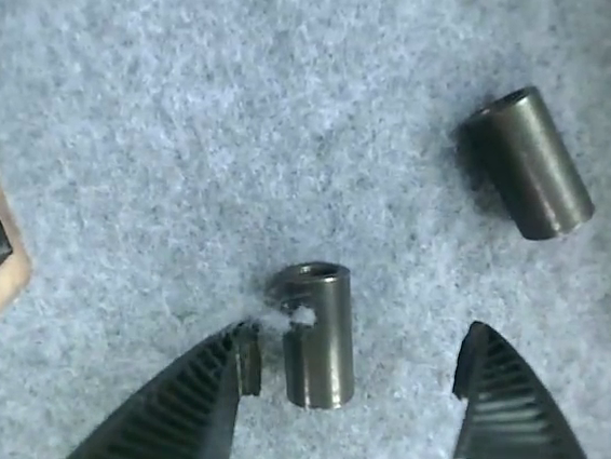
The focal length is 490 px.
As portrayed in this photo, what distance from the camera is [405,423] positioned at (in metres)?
0.143

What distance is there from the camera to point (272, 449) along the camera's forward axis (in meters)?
0.143

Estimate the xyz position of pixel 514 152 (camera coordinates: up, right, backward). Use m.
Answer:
(0.019, 0.051, -0.118)

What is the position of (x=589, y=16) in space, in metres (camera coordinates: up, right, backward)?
(0.054, 0.072, -0.122)

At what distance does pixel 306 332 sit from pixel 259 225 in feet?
0.101

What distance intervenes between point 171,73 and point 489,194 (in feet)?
0.290

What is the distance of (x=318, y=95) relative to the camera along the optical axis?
125 mm

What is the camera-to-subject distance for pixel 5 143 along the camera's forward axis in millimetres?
125

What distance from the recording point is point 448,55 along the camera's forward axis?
124mm

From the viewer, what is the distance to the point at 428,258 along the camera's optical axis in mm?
134

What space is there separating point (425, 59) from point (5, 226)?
0.376ft

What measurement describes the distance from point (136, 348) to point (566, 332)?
12.2cm

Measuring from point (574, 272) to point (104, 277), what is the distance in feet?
0.425

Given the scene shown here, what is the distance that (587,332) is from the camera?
0.139 metres

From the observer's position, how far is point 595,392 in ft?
0.467

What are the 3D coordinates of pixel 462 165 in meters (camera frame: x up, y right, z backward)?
(0.017, 0.042, -0.129)

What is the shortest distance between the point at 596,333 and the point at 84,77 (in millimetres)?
155

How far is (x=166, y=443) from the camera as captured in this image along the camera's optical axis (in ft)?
0.279
